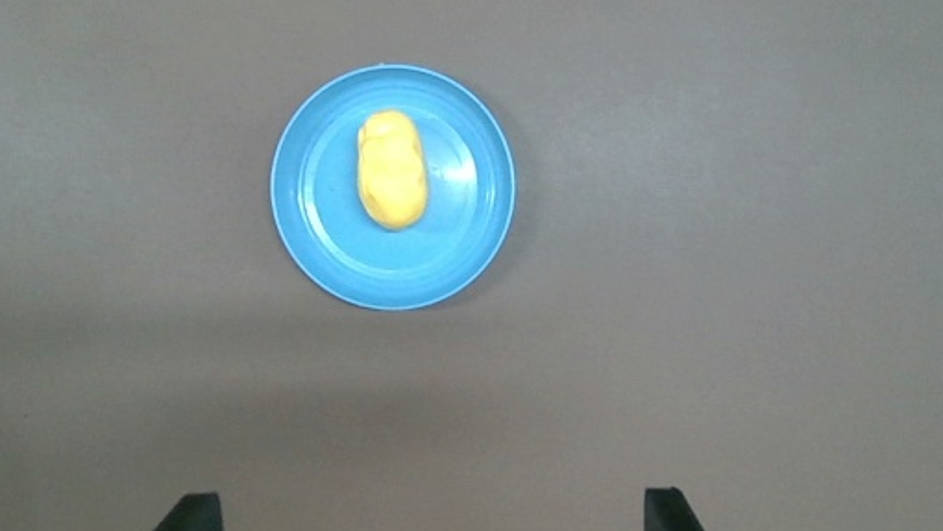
**Question:** If this image were spun half a turn, would the gripper appear right of the potato?
**Answer:** No.

**Question:** If a vertical line through the gripper splits the frame and I delete the piece holding the potato, is it the left or right piece that gets deleted?
**Answer:** Left.

